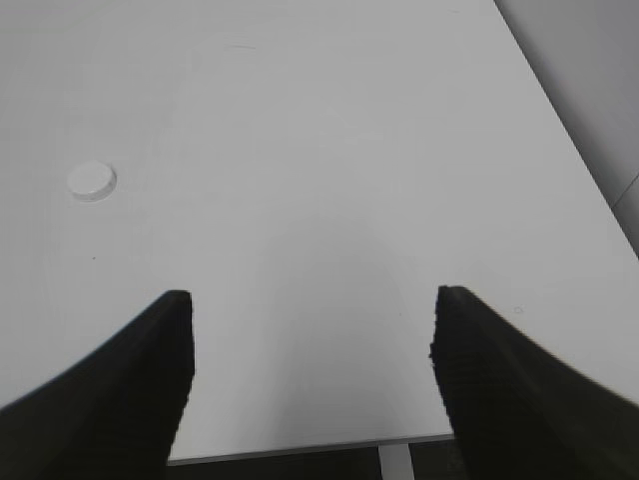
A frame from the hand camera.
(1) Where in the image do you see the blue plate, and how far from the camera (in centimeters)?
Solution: I can't spot any blue plate.
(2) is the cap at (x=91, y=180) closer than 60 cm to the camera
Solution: Yes.
